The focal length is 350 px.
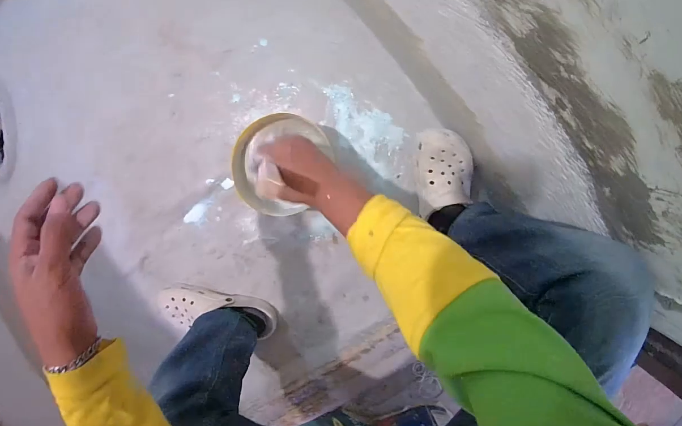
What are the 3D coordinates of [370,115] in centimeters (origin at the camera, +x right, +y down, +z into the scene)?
(5.8, -19.5, 67.9)

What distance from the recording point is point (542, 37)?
247 millimetres

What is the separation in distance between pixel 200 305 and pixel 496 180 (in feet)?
2.082

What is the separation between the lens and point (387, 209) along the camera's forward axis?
35.4 centimetres

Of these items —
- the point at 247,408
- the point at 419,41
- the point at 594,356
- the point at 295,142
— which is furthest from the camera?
the point at 247,408

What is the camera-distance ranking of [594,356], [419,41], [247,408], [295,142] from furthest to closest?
[247,408] > [419,41] > [295,142] > [594,356]

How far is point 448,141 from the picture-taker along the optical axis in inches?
23.11

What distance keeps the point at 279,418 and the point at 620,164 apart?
0.773m

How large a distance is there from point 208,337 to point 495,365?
45.4 cm

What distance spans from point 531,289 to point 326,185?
0.857 ft

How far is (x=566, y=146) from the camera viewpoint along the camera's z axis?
32.5 cm

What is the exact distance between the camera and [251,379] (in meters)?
0.730

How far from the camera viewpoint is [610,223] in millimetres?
314

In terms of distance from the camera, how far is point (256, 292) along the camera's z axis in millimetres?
726

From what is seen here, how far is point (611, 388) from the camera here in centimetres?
23.2

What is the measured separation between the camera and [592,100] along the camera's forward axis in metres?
0.238

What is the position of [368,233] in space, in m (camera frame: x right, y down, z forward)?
(0.026, 0.020, 0.342)

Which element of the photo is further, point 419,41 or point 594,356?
point 419,41

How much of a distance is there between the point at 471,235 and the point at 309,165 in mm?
258

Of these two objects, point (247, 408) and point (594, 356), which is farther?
point (247, 408)

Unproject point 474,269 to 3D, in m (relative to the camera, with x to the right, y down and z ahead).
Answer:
(0.115, 0.048, 0.285)

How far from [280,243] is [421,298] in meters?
0.474
